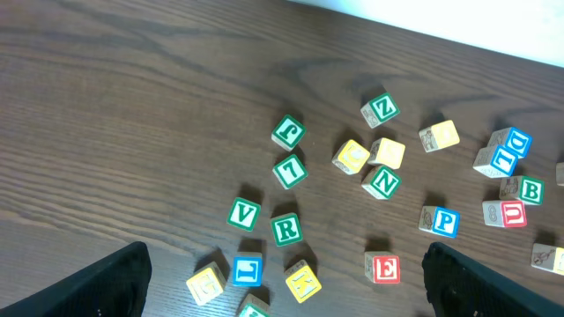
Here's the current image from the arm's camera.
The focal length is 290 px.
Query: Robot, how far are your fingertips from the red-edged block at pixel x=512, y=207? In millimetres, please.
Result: 371
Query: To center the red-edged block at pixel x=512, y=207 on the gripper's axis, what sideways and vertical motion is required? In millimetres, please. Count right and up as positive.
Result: [276, -131]
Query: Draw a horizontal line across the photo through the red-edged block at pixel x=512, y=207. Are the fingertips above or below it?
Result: below
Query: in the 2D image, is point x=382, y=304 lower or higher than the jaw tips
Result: lower
